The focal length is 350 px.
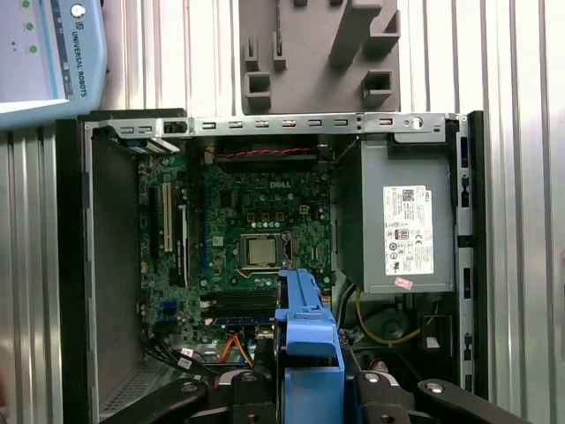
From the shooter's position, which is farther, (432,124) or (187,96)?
(187,96)

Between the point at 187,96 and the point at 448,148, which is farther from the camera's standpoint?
the point at 187,96

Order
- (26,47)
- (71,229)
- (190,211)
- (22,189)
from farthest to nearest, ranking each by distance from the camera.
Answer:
(22,189) > (26,47) > (190,211) > (71,229)

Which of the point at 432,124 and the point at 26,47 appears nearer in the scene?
the point at 432,124

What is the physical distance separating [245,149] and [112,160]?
15.2 cm

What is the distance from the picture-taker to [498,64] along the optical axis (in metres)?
0.463

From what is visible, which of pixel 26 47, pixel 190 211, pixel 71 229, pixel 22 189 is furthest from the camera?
pixel 22 189

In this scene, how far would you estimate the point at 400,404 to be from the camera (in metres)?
0.104

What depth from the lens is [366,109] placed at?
0.457 m

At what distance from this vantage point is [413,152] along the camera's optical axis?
0.995 ft

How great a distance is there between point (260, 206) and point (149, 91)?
21.2cm

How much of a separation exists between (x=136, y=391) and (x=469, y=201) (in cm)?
37.6

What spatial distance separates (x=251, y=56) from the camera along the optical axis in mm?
436

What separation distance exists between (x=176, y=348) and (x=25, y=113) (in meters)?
0.345

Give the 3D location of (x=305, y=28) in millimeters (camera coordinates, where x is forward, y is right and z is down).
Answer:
(452, 30, -244)

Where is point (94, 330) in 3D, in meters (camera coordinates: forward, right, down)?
(0.294, -0.160, 0.098)

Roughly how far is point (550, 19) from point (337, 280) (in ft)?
1.472

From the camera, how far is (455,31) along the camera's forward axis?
0.463 metres

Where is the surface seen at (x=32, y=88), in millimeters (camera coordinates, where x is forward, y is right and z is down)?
(426, -309, -157)

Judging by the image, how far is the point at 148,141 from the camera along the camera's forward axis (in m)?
0.372

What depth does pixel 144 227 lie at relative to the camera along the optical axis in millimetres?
444

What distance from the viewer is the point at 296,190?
1.460ft

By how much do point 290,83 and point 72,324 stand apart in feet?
1.189
